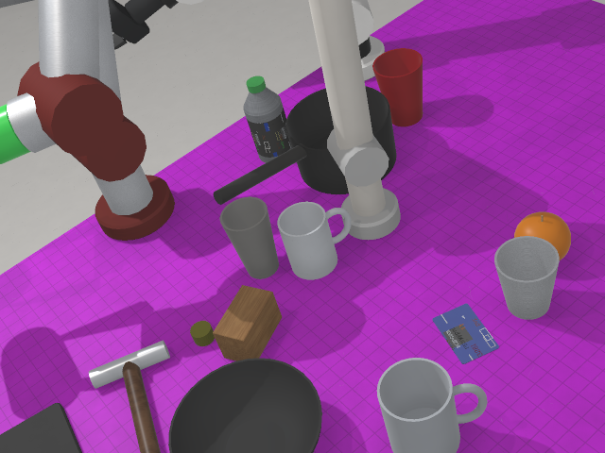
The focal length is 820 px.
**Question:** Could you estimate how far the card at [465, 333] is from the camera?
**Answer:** 42.7 in

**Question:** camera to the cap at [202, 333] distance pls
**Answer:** 45.5 in

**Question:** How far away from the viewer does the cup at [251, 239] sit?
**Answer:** 45.8 in

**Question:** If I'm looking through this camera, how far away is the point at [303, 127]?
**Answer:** 55.0 in

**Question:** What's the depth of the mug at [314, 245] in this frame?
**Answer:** 45.9 in

